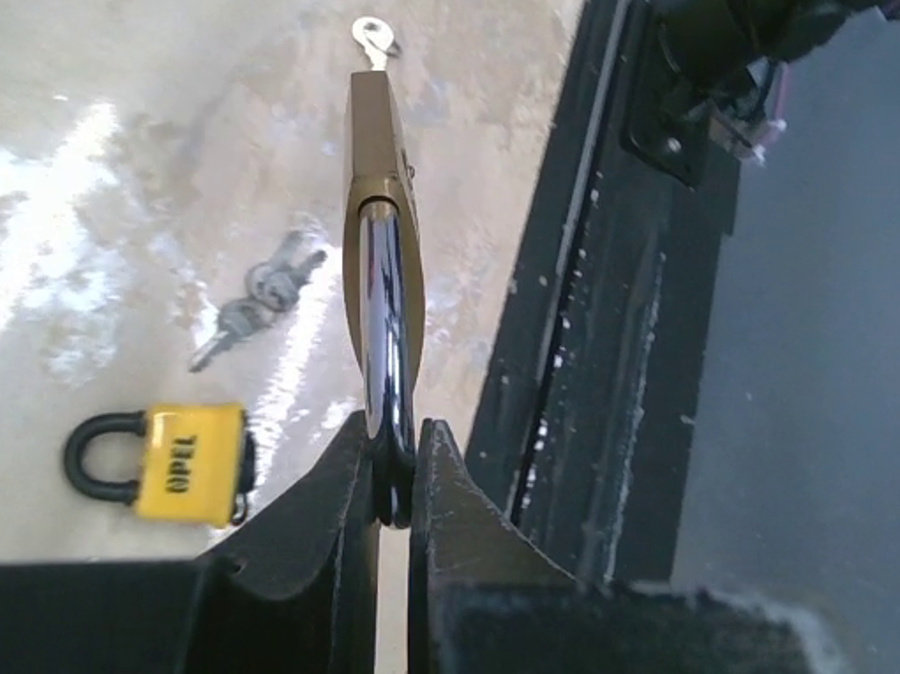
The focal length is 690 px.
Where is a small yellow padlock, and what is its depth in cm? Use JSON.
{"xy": [198, 464], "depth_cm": 26.0}
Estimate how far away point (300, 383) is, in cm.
31.6
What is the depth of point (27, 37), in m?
0.285
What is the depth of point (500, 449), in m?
0.365
